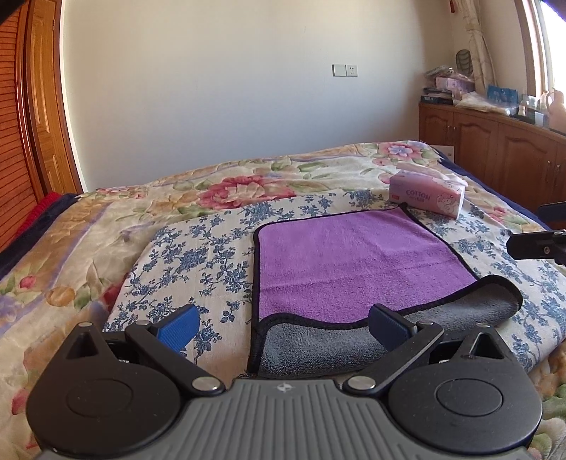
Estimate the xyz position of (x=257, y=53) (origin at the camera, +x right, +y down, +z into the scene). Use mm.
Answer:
(-171, -1171, 1295)

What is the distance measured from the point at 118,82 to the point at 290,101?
115.7cm

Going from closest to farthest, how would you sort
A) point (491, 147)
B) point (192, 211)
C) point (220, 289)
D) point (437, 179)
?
point (220, 289), point (437, 179), point (192, 211), point (491, 147)

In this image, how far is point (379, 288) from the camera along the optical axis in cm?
29.3

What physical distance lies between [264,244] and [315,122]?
1.432 m

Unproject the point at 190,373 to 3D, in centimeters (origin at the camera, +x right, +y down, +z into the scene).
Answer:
(-2.7, 3.6, 6.4)

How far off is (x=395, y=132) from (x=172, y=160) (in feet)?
5.141

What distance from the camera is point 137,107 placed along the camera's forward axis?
4.336 feet

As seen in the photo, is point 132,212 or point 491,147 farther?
point 491,147

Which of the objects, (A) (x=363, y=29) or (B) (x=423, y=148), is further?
(A) (x=363, y=29)

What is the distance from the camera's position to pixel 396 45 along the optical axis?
1.329 meters

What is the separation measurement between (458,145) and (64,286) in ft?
6.233

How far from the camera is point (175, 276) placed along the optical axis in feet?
1.176

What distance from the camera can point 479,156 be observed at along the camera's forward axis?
1.137 meters

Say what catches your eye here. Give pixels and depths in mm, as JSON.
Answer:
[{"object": "purple towel", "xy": [353, 262], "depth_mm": 343}, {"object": "wooden cabinet", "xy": [492, 147], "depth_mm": 1014}, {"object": "bed", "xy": [88, 226], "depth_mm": 551}, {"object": "blue-flowered cloth", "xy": [208, 247], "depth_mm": 426}]

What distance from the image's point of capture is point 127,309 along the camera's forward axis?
0.299 m

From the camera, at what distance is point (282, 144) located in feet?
5.316

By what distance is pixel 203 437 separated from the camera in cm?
4.1
